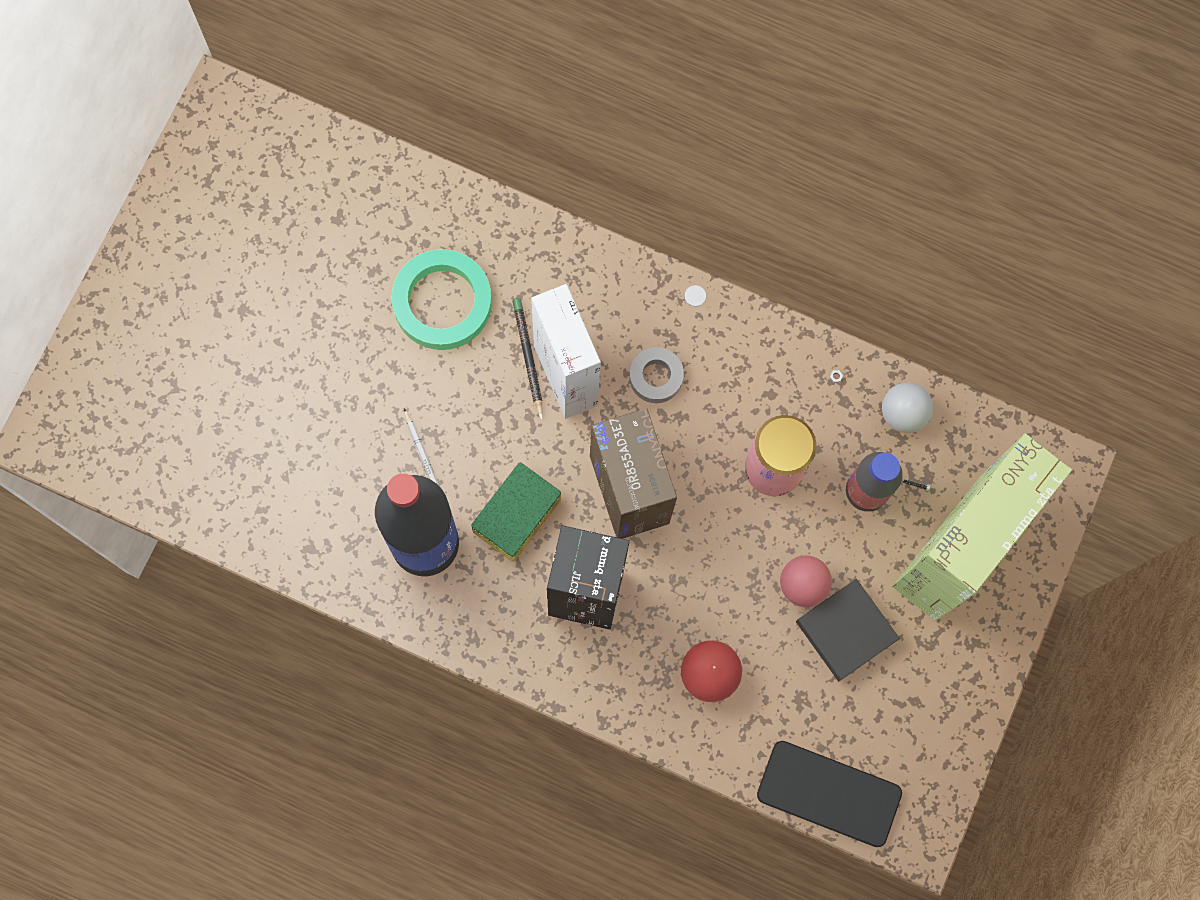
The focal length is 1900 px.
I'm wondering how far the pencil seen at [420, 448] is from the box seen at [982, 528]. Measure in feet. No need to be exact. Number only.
2
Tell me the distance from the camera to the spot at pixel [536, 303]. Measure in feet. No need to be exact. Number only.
6
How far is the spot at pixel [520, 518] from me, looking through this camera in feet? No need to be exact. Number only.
7
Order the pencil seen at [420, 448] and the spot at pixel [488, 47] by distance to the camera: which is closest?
pencil seen at [420, 448]
